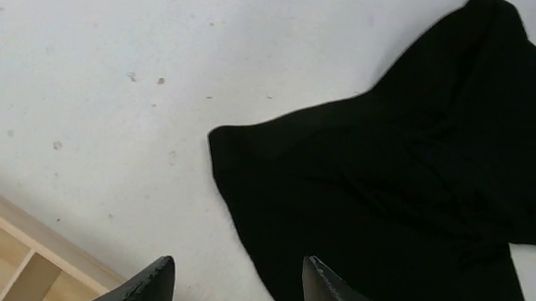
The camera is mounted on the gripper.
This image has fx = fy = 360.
The cloth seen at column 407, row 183 sits 0.191 m from the gripper's fingertips.
The side of the gripper that the light wooden grid tray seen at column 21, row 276 is on is the left.
The estimated depth of the light wooden grid tray from the camera is 0.250 m.
